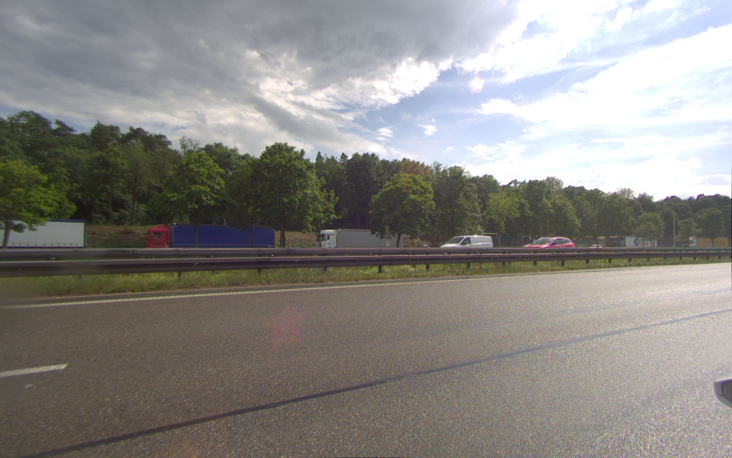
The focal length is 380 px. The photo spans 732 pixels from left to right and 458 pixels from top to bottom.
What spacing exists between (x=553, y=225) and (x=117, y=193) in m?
75.8

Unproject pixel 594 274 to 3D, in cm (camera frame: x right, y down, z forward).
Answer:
(809, 149, 1345)

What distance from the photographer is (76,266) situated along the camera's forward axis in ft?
26.9

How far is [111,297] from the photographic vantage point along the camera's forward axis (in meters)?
7.92

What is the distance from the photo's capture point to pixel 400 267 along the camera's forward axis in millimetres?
12412

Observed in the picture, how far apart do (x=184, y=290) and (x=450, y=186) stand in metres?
50.0

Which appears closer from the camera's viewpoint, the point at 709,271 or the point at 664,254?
the point at 709,271

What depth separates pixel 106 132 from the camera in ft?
233

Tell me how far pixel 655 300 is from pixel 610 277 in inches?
174

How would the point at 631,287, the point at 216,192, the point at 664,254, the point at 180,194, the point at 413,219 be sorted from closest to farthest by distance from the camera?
1. the point at 631,287
2. the point at 664,254
3. the point at 180,194
4. the point at 216,192
5. the point at 413,219

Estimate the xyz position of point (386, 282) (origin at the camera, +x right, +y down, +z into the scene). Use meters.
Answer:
(0.47, 1.32, 10.21)

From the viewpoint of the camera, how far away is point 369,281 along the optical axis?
37.3 ft

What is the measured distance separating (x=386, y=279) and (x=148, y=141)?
80.5m

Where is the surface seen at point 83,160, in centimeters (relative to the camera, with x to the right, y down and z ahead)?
(-4478, -1073, 5894)

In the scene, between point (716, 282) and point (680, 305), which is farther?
point (716, 282)

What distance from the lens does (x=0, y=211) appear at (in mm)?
30795

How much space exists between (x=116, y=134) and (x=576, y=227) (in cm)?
8926

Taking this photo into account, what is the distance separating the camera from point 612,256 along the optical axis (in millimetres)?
20702

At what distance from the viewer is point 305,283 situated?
411 inches

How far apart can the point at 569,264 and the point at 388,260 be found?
9.39 meters

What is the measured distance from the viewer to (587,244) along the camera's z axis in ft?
73.3

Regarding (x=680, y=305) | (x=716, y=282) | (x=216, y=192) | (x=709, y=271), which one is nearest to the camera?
(x=680, y=305)

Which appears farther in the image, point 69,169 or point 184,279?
point 69,169
